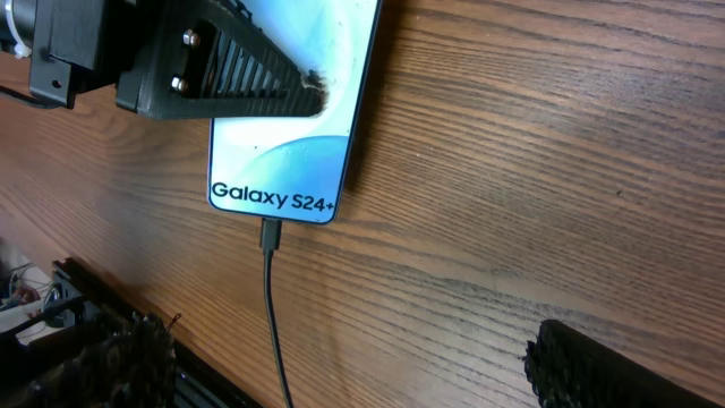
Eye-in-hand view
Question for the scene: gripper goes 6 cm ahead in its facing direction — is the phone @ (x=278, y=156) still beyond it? Yes
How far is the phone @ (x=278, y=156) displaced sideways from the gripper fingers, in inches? Roughly 1.7 in left for the phone @ (x=278, y=156).
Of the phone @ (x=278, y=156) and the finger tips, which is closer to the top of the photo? The phone @ (x=278, y=156) is closer to the top edge than the finger tips.
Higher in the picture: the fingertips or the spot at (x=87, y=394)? In the picture, the fingertips appear higher than the spot at (x=87, y=394).
